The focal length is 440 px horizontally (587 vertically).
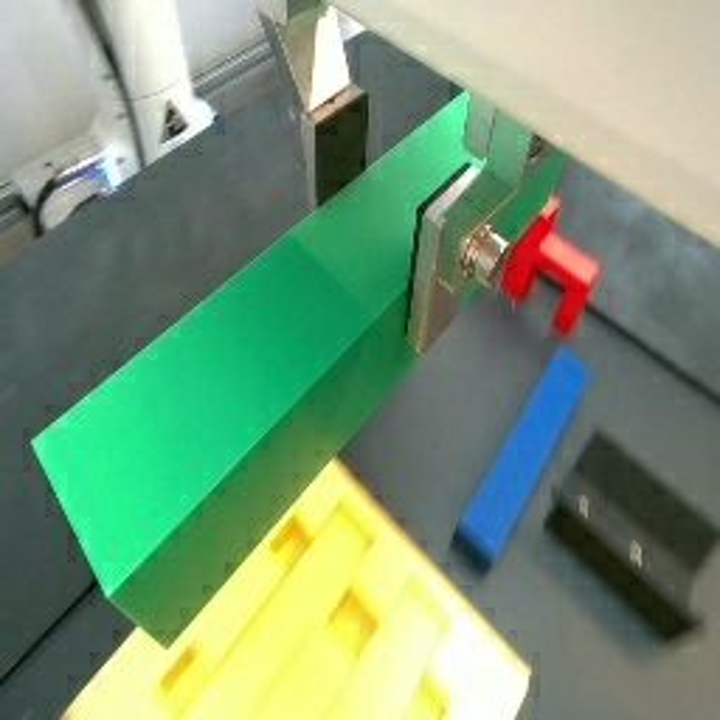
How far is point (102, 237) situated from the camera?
381mm

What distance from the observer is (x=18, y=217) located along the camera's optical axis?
0.655 meters

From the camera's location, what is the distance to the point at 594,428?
422 millimetres

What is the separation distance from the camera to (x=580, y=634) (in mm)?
370

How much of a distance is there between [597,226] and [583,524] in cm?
30.2

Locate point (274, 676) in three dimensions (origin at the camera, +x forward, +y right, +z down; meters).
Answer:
(0.315, -0.056, 0.170)

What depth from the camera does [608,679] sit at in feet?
1.161

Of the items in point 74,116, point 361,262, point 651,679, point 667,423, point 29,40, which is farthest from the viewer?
point 74,116

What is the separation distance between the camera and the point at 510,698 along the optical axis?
0.300 m

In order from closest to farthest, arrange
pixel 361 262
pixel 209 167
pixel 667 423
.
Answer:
pixel 361 262, pixel 209 167, pixel 667 423

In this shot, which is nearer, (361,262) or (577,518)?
(361,262)

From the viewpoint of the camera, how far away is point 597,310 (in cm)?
53.5

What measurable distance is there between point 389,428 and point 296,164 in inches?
9.51

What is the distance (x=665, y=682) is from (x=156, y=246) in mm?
517

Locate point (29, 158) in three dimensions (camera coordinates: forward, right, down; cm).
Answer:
(71.7, -53.0, -25.2)

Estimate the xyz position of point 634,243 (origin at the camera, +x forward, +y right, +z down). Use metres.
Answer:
(0.516, 0.334, -0.106)

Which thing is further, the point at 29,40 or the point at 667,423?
the point at 29,40

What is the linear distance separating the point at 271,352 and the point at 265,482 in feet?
0.092

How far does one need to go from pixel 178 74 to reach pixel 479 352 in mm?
431

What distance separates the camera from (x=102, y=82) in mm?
480

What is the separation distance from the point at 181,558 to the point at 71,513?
27mm

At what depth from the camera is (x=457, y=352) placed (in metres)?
0.511

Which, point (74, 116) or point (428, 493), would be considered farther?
point (74, 116)
